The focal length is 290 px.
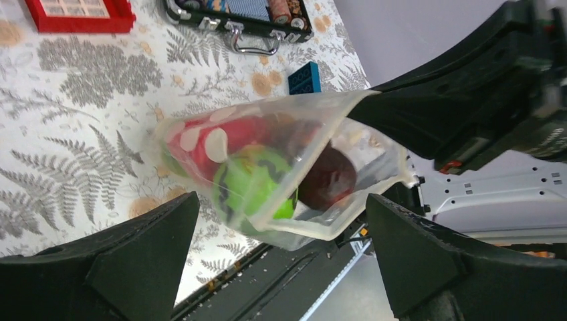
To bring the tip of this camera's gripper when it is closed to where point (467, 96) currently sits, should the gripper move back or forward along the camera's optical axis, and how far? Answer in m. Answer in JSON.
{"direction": "forward", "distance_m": 0.022}

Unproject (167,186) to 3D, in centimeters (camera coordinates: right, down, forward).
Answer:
(-15.0, 2.9, 36.5)

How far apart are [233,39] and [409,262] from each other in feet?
1.503

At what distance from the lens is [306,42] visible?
2.074ft

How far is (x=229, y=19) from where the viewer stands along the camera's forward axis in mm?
450

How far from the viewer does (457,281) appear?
70mm

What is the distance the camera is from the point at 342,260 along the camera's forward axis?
52.9 cm

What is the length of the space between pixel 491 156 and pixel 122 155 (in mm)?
362

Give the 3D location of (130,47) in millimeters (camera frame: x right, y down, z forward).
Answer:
(-205, -154, 378)

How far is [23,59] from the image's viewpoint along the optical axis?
0.302 metres

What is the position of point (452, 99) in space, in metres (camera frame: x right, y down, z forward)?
(0.106, -0.040, 0.179)

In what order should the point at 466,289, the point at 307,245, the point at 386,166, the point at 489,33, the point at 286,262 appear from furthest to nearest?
the point at 307,245
the point at 286,262
the point at 386,166
the point at 489,33
the point at 466,289

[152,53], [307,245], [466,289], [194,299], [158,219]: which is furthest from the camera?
[307,245]

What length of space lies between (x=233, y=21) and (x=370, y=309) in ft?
1.872

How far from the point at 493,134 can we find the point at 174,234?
0.190m

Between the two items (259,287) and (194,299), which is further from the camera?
(259,287)

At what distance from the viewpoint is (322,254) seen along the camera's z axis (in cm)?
50.2

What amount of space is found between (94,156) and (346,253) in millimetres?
437

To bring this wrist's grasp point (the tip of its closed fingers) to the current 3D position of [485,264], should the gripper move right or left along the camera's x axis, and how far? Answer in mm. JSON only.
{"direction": "right", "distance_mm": 45}

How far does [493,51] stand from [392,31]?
0.655 m

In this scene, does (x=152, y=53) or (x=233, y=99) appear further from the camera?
(x=233, y=99)

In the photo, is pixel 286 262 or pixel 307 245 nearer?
pixel 286 262

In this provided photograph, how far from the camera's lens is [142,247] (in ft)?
0.301

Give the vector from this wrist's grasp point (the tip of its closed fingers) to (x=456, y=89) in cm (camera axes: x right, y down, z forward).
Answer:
(10.3, -6.2, 1.9)

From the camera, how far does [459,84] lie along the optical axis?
16.7cm

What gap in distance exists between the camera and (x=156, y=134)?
14.52 inches

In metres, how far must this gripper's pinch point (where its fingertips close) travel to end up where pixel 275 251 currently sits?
0.319
